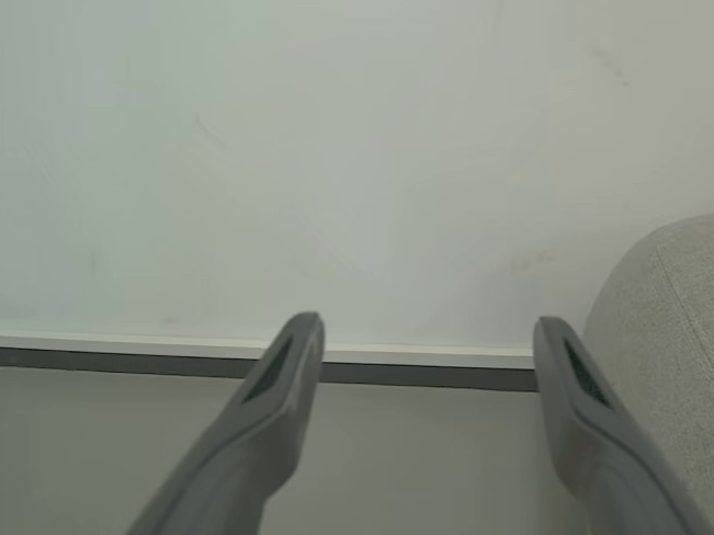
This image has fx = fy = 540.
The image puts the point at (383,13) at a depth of 52.1 cm.
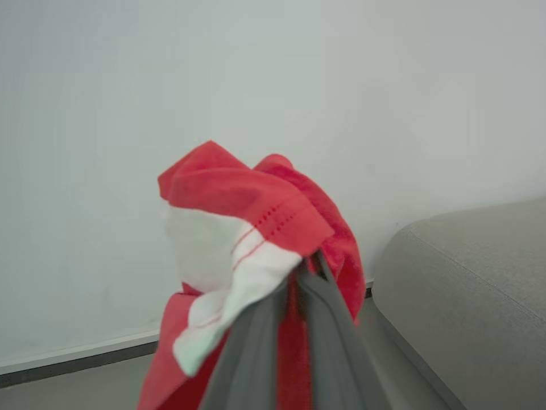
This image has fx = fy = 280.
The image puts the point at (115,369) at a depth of 64.3 cm.
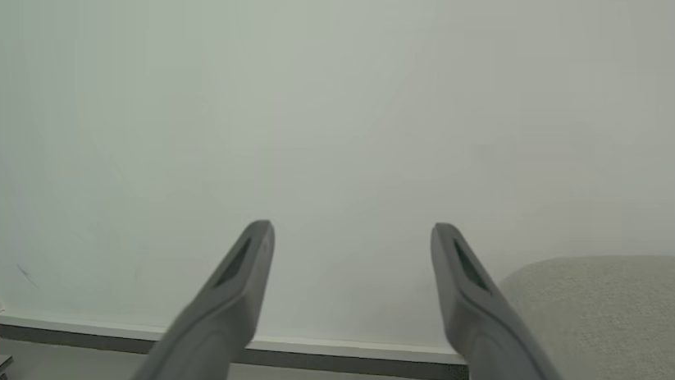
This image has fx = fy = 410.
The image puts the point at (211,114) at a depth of 64.3 cm.
